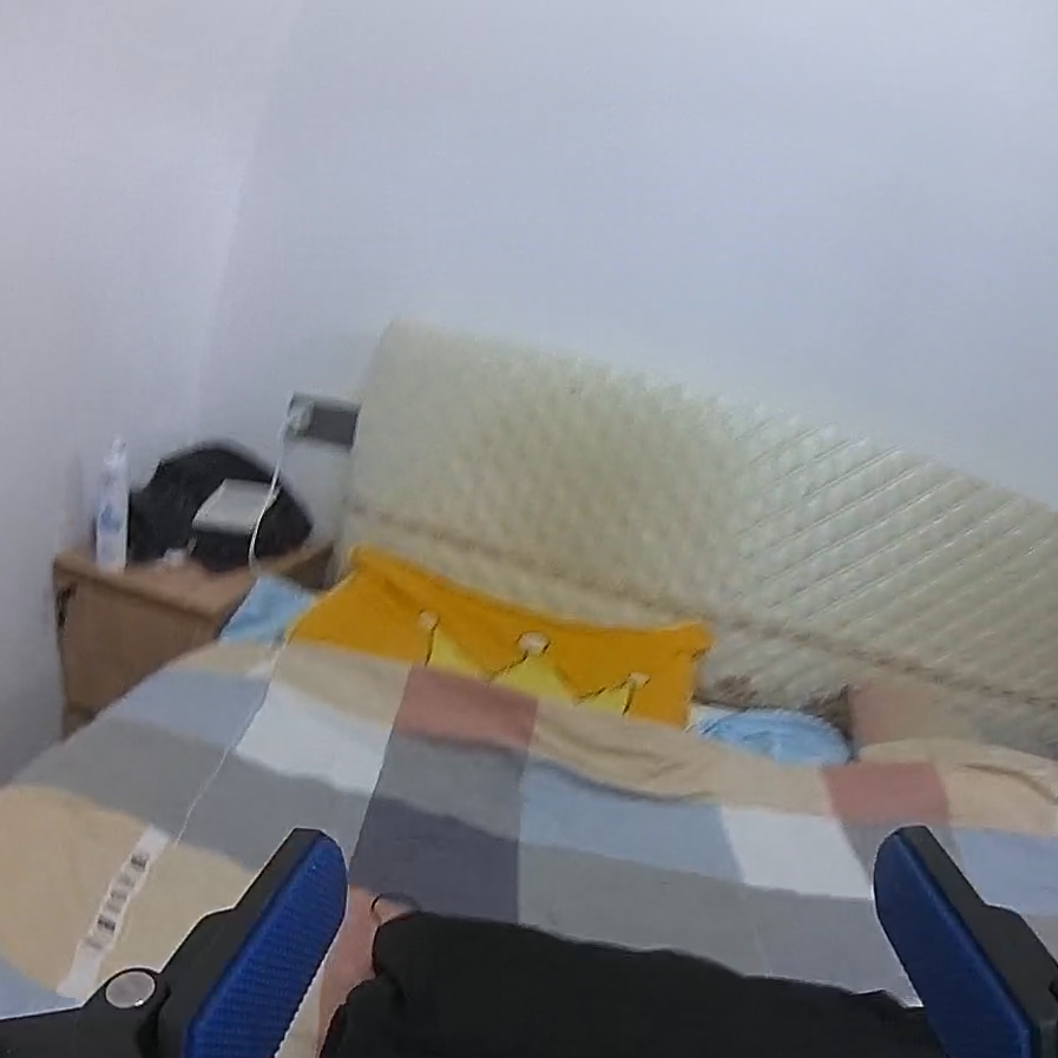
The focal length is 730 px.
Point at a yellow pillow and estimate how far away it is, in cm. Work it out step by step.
Position in the image: (506, 636)
Opposite edges: (324, 592), (697, 677)
Size in pixels = √((697 − 324)² + (677 − 592)²) = 383 px
Actual size ≈ 60.7 cm
Distance from the camera = focal length × actual size ÷ size in pixels = 730 × 60.7 ÷ 383 = 115.7 cm
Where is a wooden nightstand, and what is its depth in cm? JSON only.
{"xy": [140, 624], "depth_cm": 103.8}
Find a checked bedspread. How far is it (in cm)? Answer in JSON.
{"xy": [34, 895], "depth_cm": 46.8}
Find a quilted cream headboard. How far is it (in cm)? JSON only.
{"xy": [742, 518], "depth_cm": 120.4}
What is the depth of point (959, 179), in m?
1.049
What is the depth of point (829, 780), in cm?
103.7
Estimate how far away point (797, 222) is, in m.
1.117
